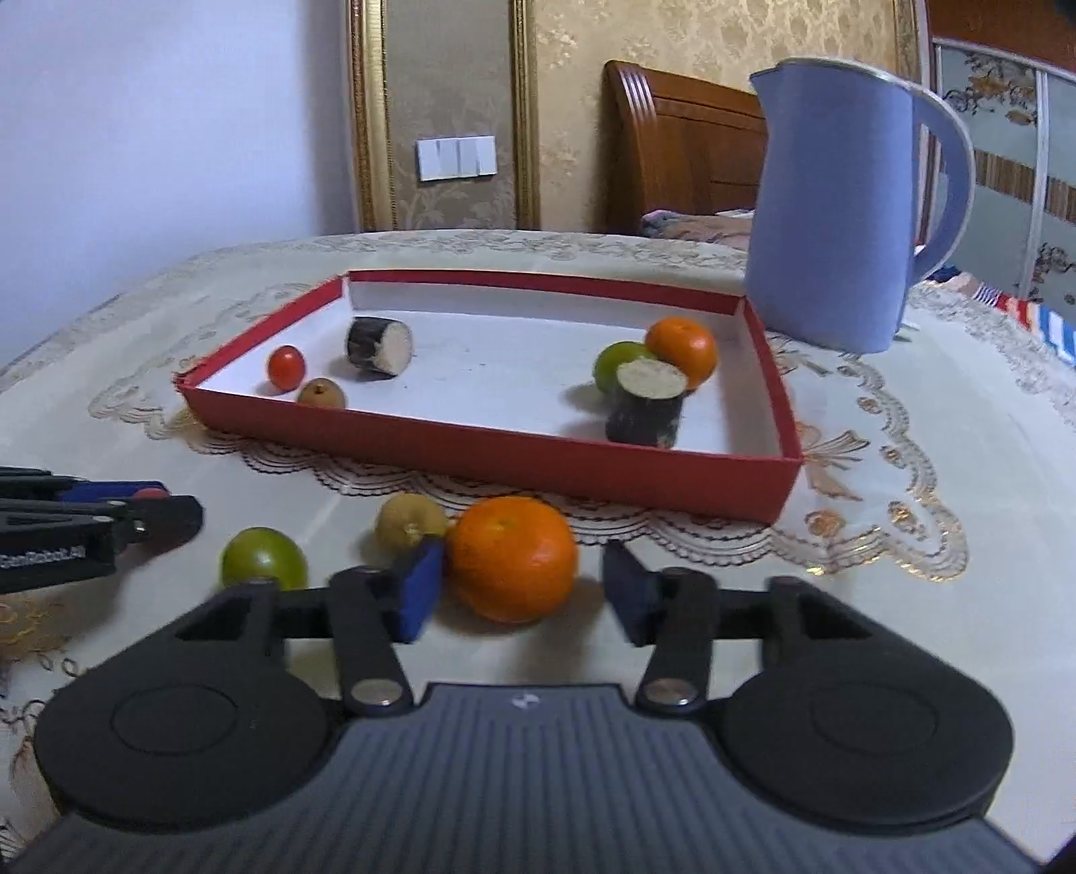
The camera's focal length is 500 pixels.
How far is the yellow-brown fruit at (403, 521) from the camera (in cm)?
18.8
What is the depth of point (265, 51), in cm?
72.2
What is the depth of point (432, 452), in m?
0.21
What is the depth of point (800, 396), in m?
0.28
